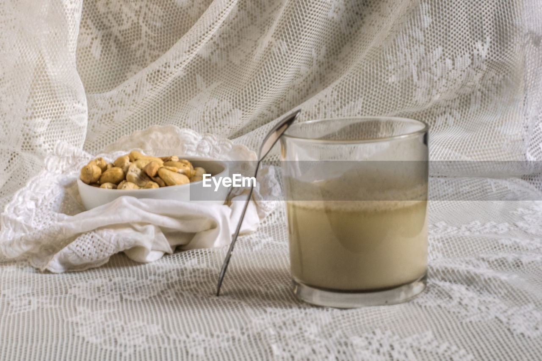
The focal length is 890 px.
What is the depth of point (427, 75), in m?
0.763
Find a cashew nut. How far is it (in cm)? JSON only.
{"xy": [142, 156], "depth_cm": 64.1}
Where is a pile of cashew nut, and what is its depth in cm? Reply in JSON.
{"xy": [139, 172], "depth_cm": 61.5}
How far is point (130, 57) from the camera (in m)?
0.816
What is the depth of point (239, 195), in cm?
64.6
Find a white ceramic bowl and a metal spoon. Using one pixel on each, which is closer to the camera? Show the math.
White ceramic bowl: at (166, 192), depth ≈ 58.9 cm
Metal spoon: at (261, 154), depth ≈ 51.5 cm
Depths: 51.5 < 58.9
Answer: metal spoon
